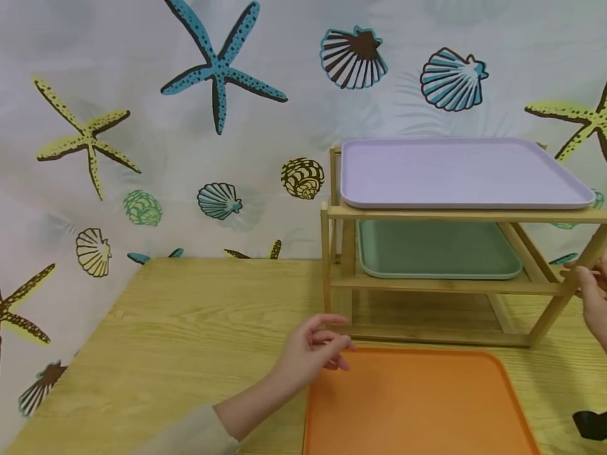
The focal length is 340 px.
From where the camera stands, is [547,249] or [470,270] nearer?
[470,270]

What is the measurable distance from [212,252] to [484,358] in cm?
58.7

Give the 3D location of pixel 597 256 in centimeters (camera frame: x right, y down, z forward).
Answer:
(37.0, 4.1, 41.1)

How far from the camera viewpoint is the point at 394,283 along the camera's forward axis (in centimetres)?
49.0

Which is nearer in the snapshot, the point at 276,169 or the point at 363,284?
the point at 363,284

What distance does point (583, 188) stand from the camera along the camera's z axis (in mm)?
408

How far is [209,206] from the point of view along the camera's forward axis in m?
0.686

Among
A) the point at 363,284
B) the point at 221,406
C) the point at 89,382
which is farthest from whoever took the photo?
the point at 89,382

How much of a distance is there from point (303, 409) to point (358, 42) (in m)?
0.604

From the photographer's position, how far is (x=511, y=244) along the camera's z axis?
20.97 inches

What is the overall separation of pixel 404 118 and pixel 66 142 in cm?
53.6

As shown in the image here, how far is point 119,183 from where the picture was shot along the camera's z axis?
2.180 feet

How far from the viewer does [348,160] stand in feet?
1.667

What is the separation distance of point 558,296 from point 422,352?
0.215 metres

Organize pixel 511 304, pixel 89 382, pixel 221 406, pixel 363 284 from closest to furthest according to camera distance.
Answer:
pixel 221 406 → pixel 363 284 → pixel 89 382 → pixel 511 304

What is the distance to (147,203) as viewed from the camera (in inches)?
28.34

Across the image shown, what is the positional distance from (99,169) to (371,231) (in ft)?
1.656

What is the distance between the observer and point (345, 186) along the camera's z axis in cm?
45.1

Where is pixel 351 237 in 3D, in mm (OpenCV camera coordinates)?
(84, 19, 587)

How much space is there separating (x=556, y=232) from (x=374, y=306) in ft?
1.295

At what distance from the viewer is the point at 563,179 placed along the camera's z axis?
42.8cm

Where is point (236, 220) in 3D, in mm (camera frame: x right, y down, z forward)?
(-142, -17, 717)

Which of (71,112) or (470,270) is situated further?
(71,112)
